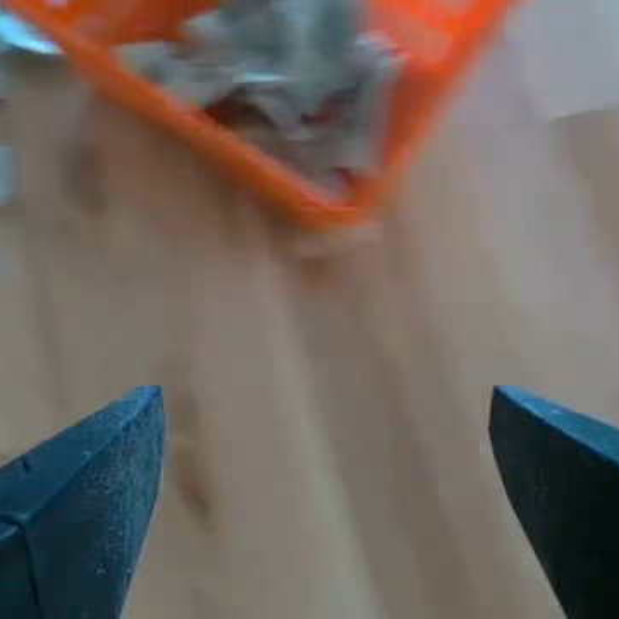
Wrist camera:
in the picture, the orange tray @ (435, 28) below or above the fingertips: Above.
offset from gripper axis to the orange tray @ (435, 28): Right 5 cm, up 8 cm.
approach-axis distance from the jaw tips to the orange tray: 17 cm.
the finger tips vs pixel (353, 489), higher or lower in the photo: Higher.
